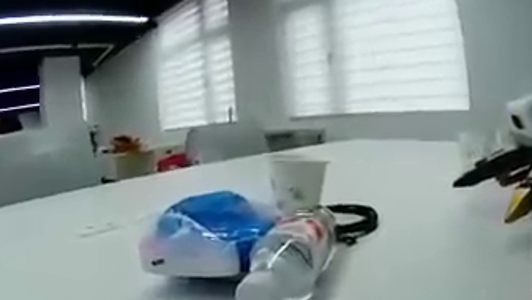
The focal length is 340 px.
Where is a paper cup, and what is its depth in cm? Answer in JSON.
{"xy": [295, 176], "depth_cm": 38.7}
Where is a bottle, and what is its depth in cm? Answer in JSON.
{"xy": [289, 258], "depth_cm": 25.5}
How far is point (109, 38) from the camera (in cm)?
476.3
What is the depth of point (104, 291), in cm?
31.0
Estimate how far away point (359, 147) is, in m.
1.512
